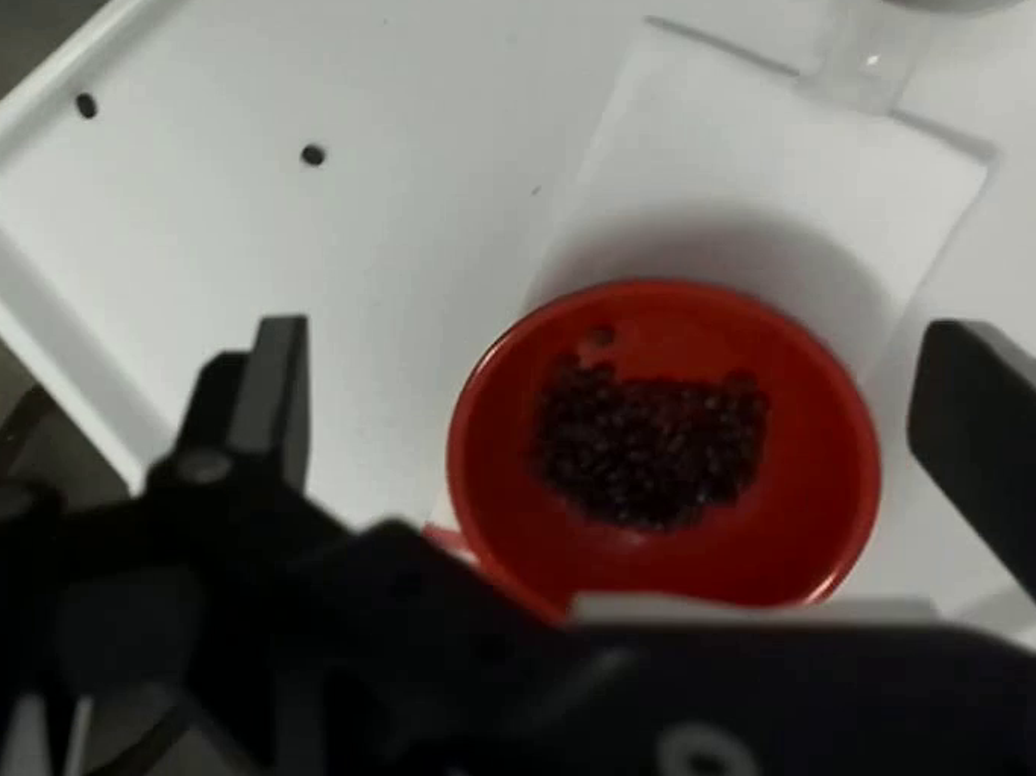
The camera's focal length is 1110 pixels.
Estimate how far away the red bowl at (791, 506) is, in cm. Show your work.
Actual size ~ 16.6 cm
Edge pixels: (446, 452), (876, 436)
Apparent size = sqrt((876 - 446)**2 + (452 - 436)**2) = 430 px
Depth = focal length * actual size / apparent size = 1110 * 16.6 / 430 = 42.9 cm
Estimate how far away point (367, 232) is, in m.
0.500
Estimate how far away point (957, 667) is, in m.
0.092
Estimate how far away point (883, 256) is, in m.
0.451
